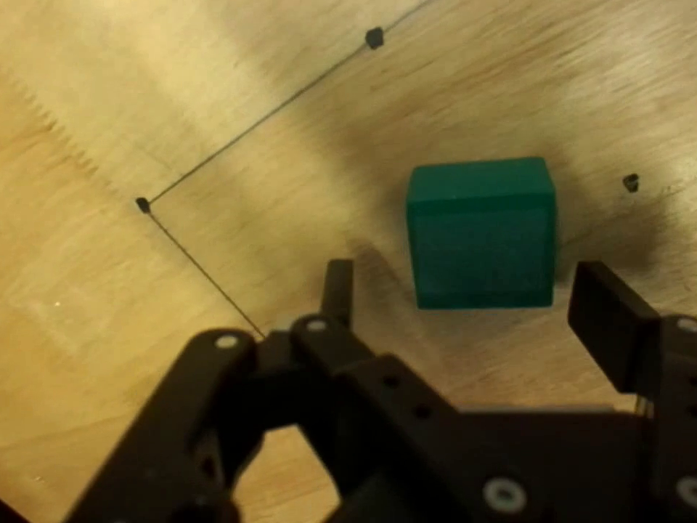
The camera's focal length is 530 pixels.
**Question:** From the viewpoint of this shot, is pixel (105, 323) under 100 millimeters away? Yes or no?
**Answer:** No

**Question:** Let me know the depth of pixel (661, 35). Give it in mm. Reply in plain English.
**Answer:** From where the picture was taken, pixel (661, 35) is about 139 millimeters away.

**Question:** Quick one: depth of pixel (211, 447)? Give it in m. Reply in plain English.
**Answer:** Along the camera's viewing axis, pixel (211, 447) is 0.091 meters out.

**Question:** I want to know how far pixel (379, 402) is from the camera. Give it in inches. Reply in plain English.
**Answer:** Pixel (379, 402) appears at a camera distance of 3.4 inches.

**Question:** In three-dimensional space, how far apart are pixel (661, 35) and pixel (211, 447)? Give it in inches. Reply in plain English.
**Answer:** From pixel (661, 35) to pixel (211, 447) it is 5.9 inches.

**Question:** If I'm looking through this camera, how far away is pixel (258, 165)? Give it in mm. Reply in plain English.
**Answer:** From the lens, pixel (258, 165) is about 180 millimeters away.

